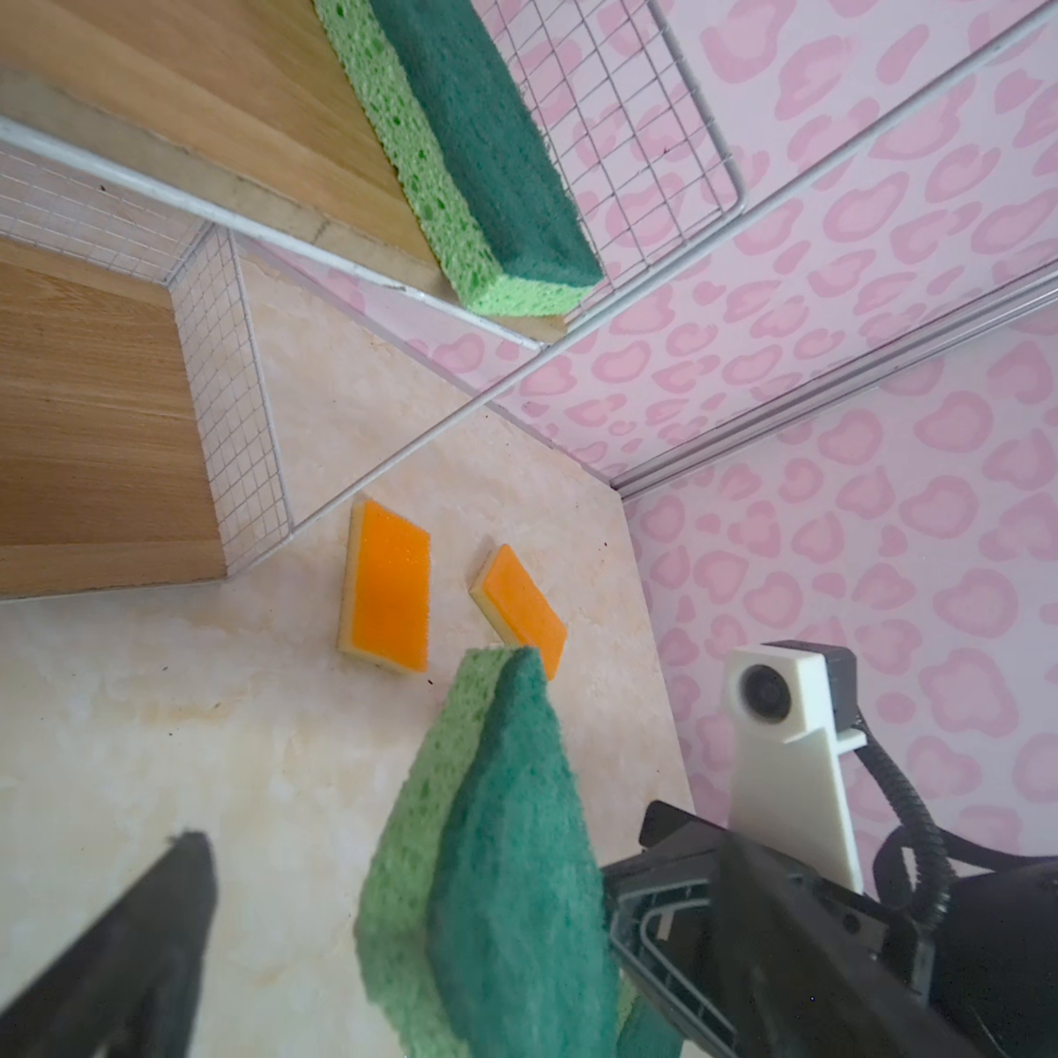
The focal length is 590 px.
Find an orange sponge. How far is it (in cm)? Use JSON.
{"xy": [506, 592], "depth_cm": 56.1}
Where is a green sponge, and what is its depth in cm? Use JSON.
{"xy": [418, 53], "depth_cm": 15.9}
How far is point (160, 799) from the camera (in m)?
0.298
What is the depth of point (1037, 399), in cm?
66.3
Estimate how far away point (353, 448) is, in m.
0.502
